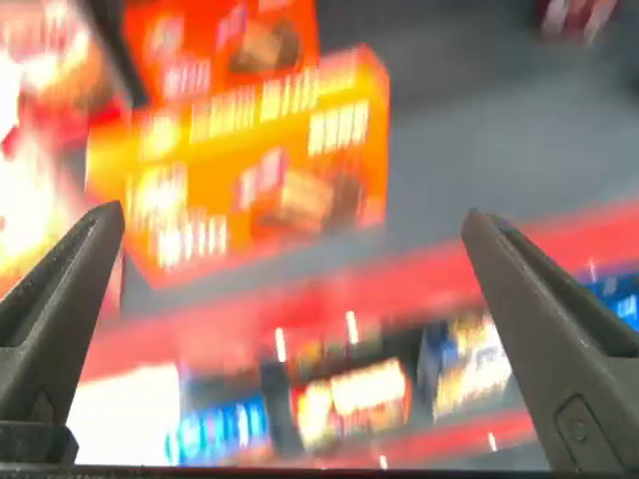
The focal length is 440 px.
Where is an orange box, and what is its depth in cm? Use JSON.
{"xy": [209, 47], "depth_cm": 35.2}
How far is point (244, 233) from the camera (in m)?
0.231
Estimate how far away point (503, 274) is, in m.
0.107
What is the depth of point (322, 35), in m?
0.399
